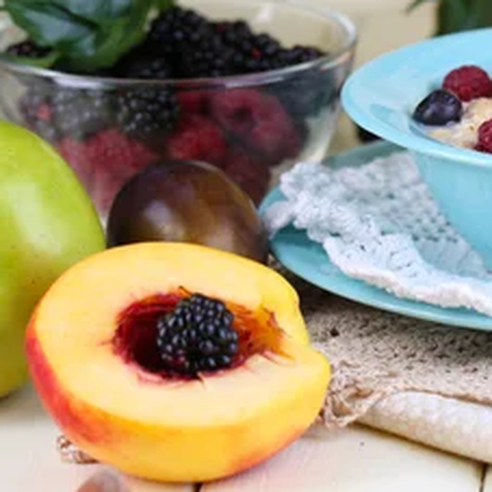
(1) what depth is the halved nectarine at
Solution: The halved nectarine sits about 75.9 centimeters away.
(2) To pick up the halved nectarine, how wide is it across?
Solution: 7.7 centimeters
(3) What's the distance to the glass bowl located at (202, 107) from the camera position?
Solution: About 92.8 centimeters from the camera.
